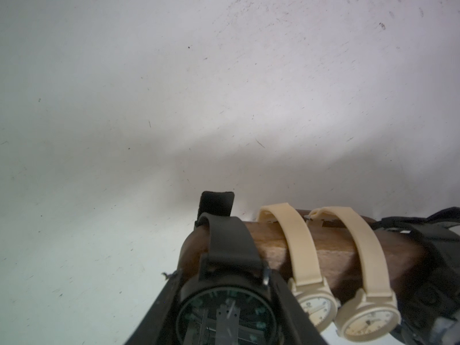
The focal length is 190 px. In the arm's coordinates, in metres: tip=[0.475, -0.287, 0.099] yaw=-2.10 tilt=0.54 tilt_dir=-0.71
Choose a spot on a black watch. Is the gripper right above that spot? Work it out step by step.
Black watch: pixel (226, 316)
Spot straight below the gripper: (227, 279)
Gap right in the picture ≈ -0.002 m
Gap up in the picture ≈ -0.005 m
Picture right, in the arm's axes = (cos(yaw), sin(yaw)) = (cos(-2.10), sin(-2.10)) = (-0.505, -0.863)
Picture up, in the arm's axes = (-sin(yaw), cos(yaw)) = (0.863, -0.505)
Move = gap right × picture right + gap up × picture up = -0.002 × (-0.505, -0.863) + (-0.005) × (0.863, -0.505) = (-0.003, 0.004) m
Target = tip + move = (0.475, -0.287) + (-0.003, 0.004) = (0.472, -0.283) m
Distance to move = √((-0.003)² + 0.004²) = 0.005 m
Lined up (within 0.02 m)? 0.005 < 0.02, so yes
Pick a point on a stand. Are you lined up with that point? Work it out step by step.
Stand: pixel (276, 247)
Spot straight below the gripper: (227, 279)
Gap right in the picture ≈ 0.026 m
Gap up in the picture ≈ 0.013 m
Picture right, in the arm's axes = (cos(yaw), sin(yaw)) = (cos(-2.10), sin(-2.10)) = (-0.505, -0.863)
Picture up, in the arm's axes = (-sin(yaw), cos(yaw)) = (0.863, -0.505)
Move = gap right × picture right + gap up × picture up = 0.026 × (-0.505, -0.863) + 0.013 × (0.863, -0.505) = (-0.002, -0.029) m
Target = tip + move = (0.475, -0.287) + (-0.002, -0.029) = (0.473, -0.316) m
Distance to move = √((-0.002)² + (-0.029)²) = 0.029 m
Lined up (within 0.02 m)? 0.029 ≥ 0.02, so no
